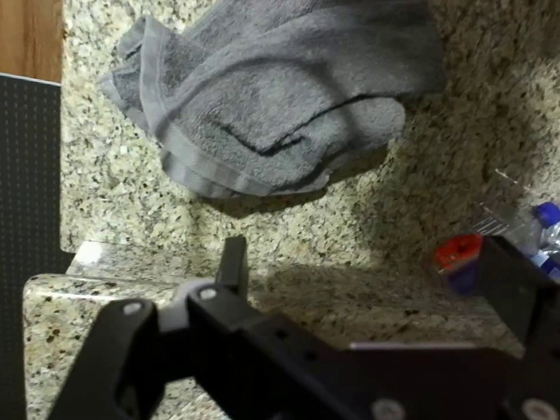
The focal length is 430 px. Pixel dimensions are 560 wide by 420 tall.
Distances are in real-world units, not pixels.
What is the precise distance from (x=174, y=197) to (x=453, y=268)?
1.197 ft

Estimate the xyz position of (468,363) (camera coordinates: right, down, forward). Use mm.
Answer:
(40, 33, 91)

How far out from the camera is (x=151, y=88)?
1.192 ft

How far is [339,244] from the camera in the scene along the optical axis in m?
0.57

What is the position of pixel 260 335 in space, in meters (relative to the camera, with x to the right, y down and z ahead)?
(-0.004, 0.026, 0.090)

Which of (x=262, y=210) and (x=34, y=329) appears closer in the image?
(x=34, y=329)

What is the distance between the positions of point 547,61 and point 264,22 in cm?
33.9

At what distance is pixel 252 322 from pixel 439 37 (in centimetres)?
42.9

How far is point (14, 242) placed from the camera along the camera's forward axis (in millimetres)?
1407

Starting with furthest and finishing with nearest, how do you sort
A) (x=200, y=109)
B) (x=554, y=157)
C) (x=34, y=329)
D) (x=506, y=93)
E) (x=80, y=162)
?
(x=554, y=157), (x=506, y=93), (x=80, y=162), (x=34, y=329), (x=200, y=109)

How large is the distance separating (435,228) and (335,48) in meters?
0.32

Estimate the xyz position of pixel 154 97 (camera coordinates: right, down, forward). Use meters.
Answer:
(-0.104, -0.094, 0.358)

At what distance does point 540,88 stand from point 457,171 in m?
0.14

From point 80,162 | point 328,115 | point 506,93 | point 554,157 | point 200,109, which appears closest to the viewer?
point 200,109

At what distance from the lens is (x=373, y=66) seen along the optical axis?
361 mm

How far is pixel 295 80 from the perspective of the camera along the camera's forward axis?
33.7 cm

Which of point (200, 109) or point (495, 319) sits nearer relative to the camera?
point (200, 109)

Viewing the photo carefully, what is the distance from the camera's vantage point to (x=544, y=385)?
7.3 centimetres

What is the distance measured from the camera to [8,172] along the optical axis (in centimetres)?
130.8

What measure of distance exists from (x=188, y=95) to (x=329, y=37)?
13.0 centimetres

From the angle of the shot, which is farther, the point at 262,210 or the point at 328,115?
the point at 262,210

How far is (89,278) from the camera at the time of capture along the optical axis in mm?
446

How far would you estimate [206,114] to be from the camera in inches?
12.71
